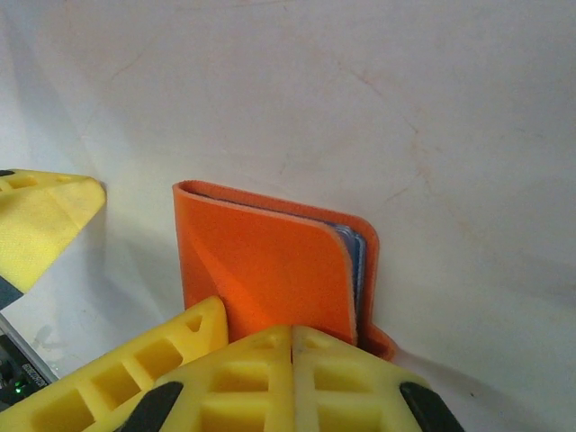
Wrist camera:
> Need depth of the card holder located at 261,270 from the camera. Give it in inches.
4.1 in
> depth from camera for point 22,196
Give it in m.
0.148 m
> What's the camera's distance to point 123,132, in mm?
150 mm
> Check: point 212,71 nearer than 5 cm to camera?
no
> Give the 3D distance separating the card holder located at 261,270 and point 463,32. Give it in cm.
7.6 cm
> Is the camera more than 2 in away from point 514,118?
yes
